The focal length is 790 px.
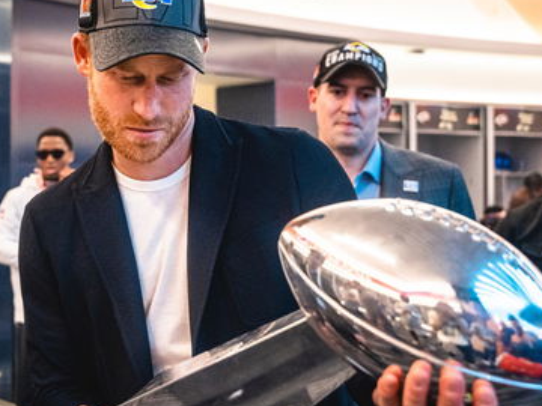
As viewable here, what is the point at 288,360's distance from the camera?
733mm

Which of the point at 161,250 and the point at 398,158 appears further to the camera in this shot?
the point at 398,158

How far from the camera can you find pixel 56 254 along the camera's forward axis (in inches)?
39.5

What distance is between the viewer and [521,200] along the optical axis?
5617mm

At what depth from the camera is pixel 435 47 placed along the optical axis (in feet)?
23.0

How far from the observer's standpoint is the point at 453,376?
0.58 m

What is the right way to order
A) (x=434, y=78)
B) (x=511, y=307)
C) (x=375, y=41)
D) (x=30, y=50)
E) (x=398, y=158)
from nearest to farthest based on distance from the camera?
(x=511, y=307)
(x=398, y=158)
(x=30, y=50)
(x=375, y=41)
(x=434, y=78)

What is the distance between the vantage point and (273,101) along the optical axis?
6530mm

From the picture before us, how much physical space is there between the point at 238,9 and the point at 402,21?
1894 millimetres

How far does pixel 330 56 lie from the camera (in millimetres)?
2297

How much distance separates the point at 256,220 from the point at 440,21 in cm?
671

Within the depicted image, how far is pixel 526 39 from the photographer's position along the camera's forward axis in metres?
7.83

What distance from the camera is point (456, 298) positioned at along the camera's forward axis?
0.58 metres

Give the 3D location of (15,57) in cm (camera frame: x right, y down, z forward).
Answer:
(-164, -94, 506)

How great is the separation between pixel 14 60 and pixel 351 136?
11.6 ft

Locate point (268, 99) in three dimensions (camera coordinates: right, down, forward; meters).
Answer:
(-0.02, -0.86, 6.57)

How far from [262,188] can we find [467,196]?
118cm

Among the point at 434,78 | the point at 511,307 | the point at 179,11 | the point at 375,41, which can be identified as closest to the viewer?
the point at 511,307

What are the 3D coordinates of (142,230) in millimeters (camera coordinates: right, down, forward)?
(-166, 36, 1013)

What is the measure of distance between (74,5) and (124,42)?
15.6 ft

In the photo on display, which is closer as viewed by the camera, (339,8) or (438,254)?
(438,254)

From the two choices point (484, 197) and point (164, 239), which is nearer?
point (164, 239)

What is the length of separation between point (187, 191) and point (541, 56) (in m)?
7.26
